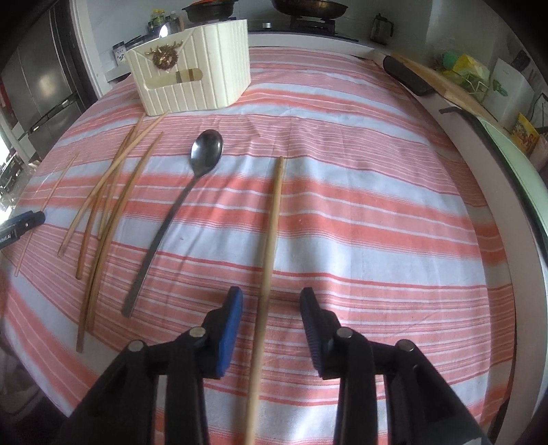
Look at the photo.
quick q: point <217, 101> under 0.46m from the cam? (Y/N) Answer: Y.
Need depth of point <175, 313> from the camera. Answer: ~0.119m.
